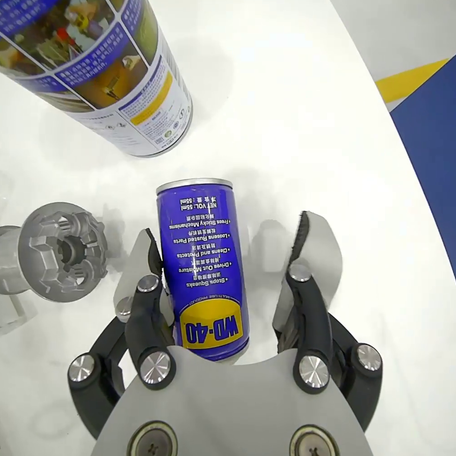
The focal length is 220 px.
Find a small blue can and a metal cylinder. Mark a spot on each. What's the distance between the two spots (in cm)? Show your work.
Small blue can: at (197, 212), depth: about 10.6 cm
Metal cylinder: at (54, 255), depth: about 11.3 cm
Offset across the image: about 7.9 cm
Depth offset = 11.3 - 10.6 = 0.7 cm
Distance = sqrt(offset across the image^2 + depth offset^2) = sqrt(7.9^2 + 0.7^2) = 7.9 cm
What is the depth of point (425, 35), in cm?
76.0
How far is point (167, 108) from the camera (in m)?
0.12
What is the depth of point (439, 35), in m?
0.76
